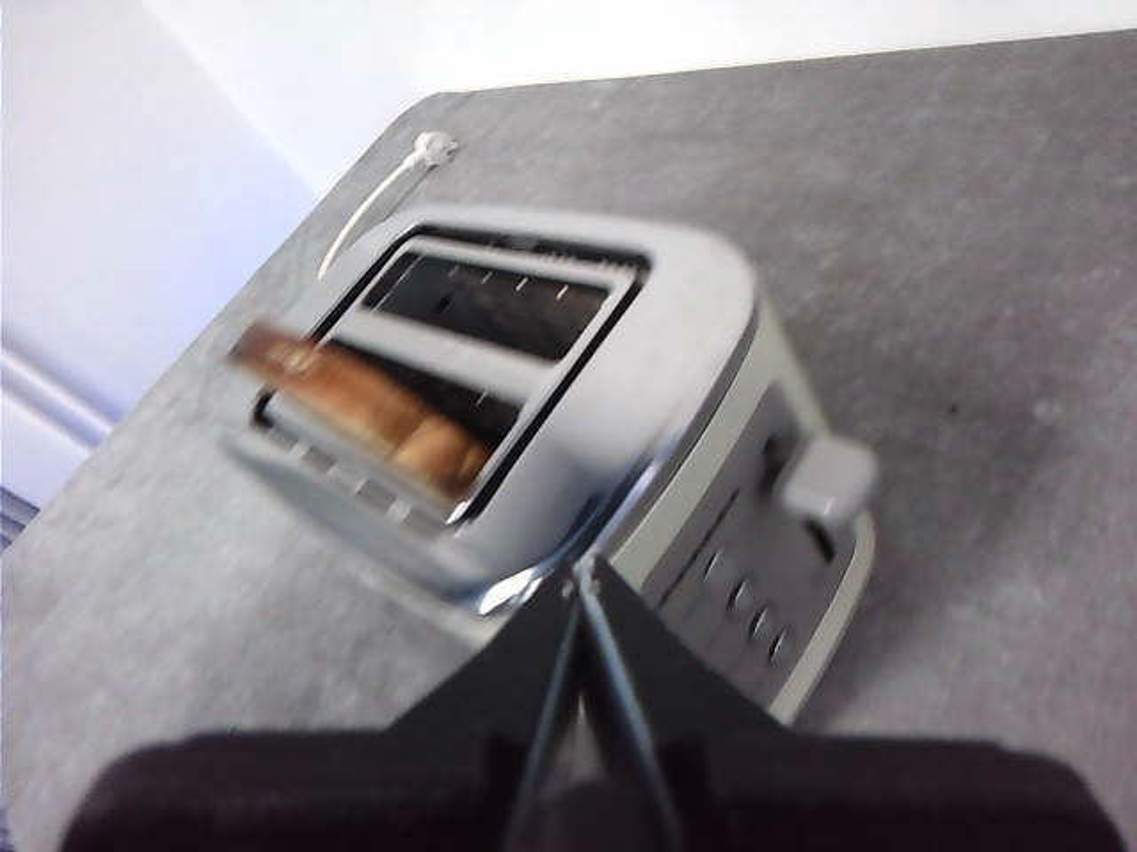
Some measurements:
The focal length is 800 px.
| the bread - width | 2.3 centimeters |
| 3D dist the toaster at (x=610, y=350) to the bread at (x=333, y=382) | 9.0 centimeters |
